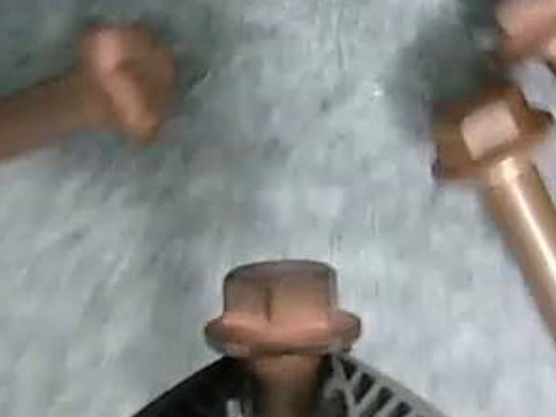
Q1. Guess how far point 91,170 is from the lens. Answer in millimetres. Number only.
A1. 145

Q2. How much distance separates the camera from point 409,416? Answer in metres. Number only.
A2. 0.10

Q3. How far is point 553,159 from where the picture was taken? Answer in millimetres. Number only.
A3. 144

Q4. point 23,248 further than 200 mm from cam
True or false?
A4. false

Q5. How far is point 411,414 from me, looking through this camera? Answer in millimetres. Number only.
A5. 103

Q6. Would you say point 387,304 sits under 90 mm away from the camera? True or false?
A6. false

